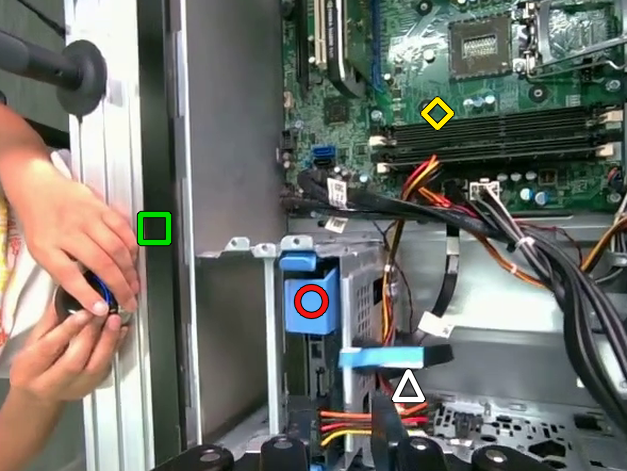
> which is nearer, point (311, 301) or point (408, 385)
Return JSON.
{"result": "point (311, 301)"}
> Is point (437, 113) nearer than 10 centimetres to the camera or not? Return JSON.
{"result": false}
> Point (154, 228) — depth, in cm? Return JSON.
{"result_cm": 22.0}
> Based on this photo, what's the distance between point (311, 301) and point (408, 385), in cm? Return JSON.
{"result_cm": 18.6}
